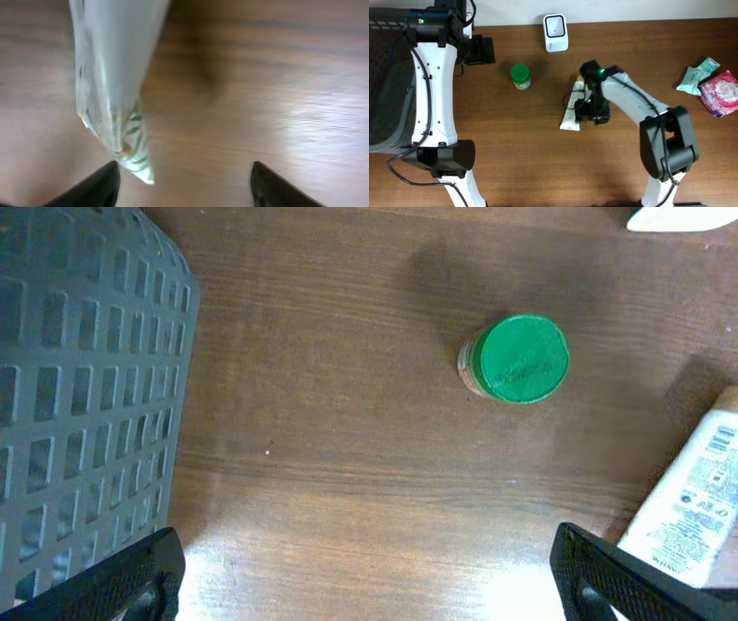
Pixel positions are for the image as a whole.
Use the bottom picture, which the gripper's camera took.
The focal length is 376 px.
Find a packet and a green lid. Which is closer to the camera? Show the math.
Packet: pixel (692, 499), depth ≈ 33.8 cm
Green lid: pixel (521, 359), depth ≈ 27.7 cm
Depths: 27.7 < 33.8
Closer: green lid
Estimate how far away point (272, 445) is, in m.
0.373
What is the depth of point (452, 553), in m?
0.380
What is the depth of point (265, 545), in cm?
38.3
